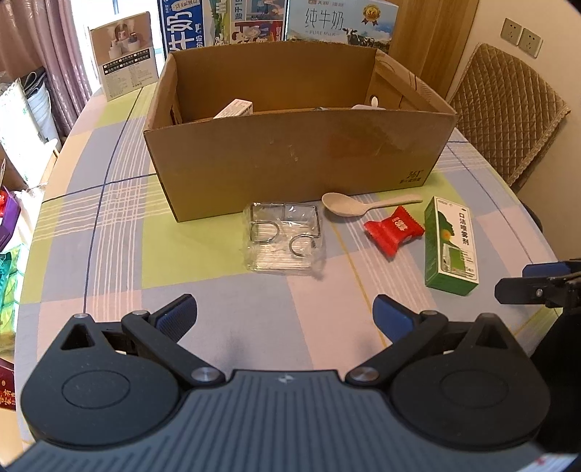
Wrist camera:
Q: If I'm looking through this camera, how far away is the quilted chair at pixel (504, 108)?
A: 601 mm
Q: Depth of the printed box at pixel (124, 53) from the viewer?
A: 391 mm
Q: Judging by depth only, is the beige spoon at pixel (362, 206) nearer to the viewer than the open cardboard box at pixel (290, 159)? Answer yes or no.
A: no
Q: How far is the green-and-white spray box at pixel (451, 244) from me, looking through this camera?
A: 253 mm
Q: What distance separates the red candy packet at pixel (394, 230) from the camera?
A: 272 mm
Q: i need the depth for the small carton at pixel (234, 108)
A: 316 mm
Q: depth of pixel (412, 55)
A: 711 mm
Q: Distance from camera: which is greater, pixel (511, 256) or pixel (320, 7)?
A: pixel (320, 7)
